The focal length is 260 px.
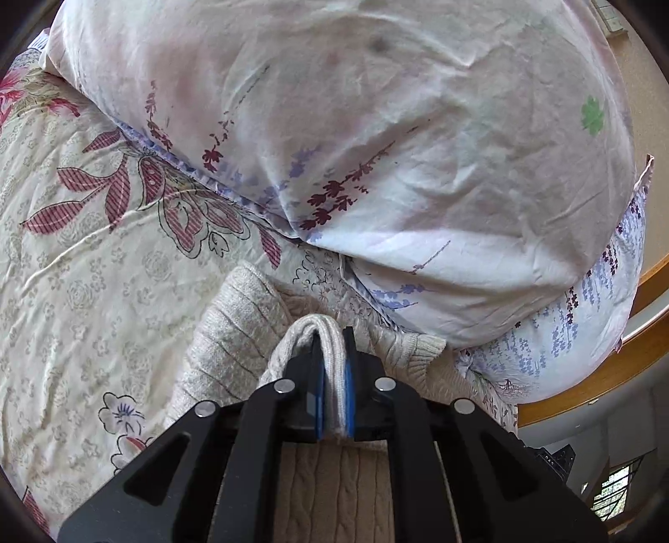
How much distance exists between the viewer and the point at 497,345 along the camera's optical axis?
0.264 m

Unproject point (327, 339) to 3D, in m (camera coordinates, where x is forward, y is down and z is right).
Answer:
(0.102, 0.027, -0.002)

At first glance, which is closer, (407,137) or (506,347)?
(407,137)

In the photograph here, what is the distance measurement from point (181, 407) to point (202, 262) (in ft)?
0.224

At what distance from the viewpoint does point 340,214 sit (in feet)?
0.419

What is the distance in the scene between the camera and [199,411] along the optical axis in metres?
0.062

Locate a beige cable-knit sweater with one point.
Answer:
(238, 318)

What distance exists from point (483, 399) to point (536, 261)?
0.304 meters

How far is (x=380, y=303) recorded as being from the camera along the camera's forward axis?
0.598 ft

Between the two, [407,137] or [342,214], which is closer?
[407,137]

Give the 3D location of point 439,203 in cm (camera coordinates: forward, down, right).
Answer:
(10.7, -3.2, 4.8)

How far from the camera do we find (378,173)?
4.10 inches

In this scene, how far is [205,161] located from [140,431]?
0.410 ft

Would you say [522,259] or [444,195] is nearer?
[444,195]

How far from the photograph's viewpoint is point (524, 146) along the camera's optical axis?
8.0 cm

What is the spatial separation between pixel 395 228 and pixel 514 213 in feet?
0.214

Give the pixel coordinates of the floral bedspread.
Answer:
(83, 251)

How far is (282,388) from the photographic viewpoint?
7.5 cm

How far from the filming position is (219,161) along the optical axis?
0.106 metres
